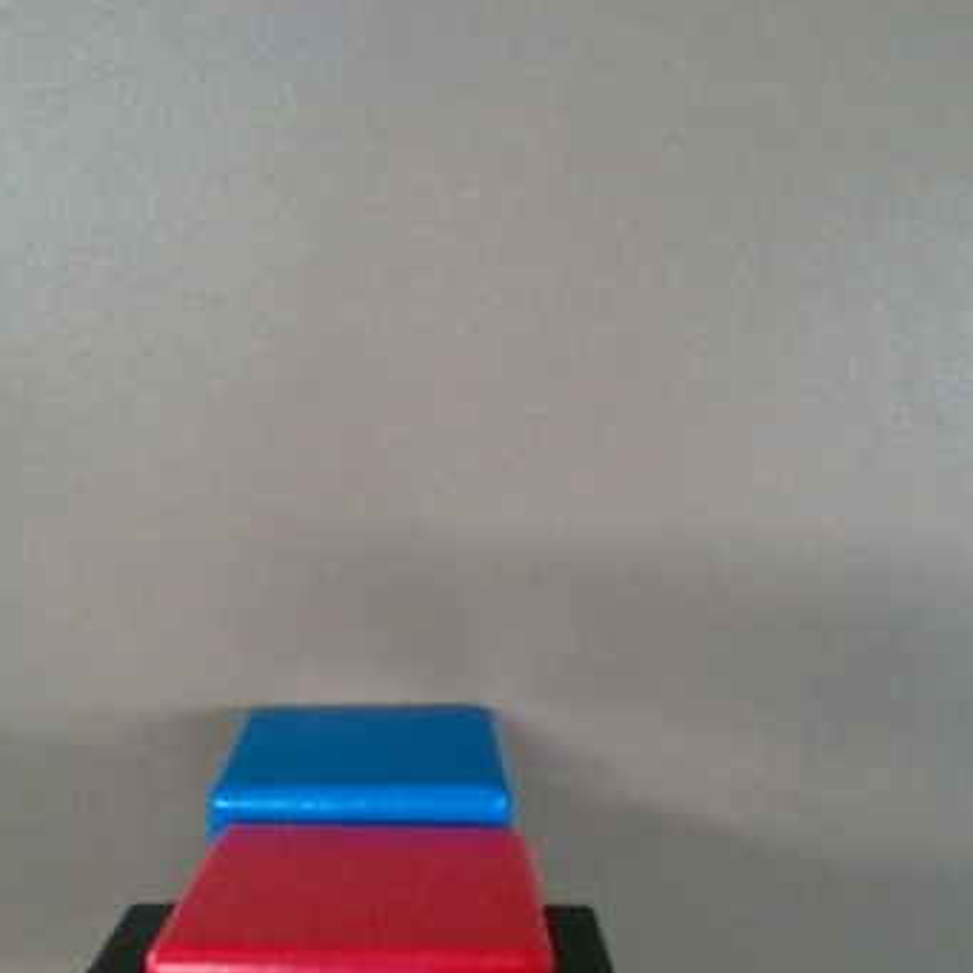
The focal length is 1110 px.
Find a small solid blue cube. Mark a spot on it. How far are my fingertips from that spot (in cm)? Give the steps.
Where the fingertips would meet: at (368, 968), depth ~ 16.4 cm
Small solid blue cube: at (309, 763), depth ~ 18.6 cm
Ahead = object depth - fingertip depth = 18.6 - 16.4 = 2.2 cm
Right of the fingertips ~ -1.1 cm
Down from the fingertips ~ -2.7 cm
Straight-line distance = sqrt(ahead**2 + right**2 + down**2) = sqrt(2.2**2 + (-1.1)**2 + (-2.7)**2) = 3.7 cm
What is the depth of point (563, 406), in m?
0.212
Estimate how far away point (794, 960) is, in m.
0.232
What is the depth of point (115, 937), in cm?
14.4
